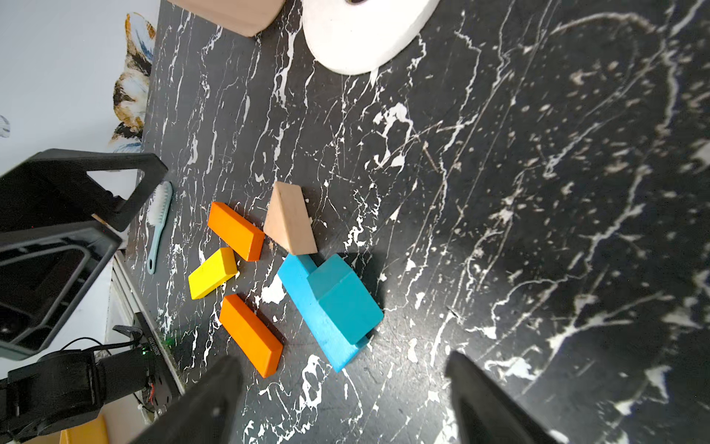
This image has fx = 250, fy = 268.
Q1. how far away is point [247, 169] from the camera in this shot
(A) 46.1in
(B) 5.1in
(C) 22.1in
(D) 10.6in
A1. (D) 10.6in

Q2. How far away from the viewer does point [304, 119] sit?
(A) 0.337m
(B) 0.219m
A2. (B) 0.219m

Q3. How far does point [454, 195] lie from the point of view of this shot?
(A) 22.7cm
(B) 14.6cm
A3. (B) 14.6cm

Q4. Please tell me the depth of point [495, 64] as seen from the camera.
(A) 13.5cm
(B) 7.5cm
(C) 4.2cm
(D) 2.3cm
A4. (A) 13.5cm

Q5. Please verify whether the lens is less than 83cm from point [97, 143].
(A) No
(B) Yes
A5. (B) Yes

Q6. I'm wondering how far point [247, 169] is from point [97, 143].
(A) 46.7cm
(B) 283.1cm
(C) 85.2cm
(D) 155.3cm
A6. (A) 46.7cm

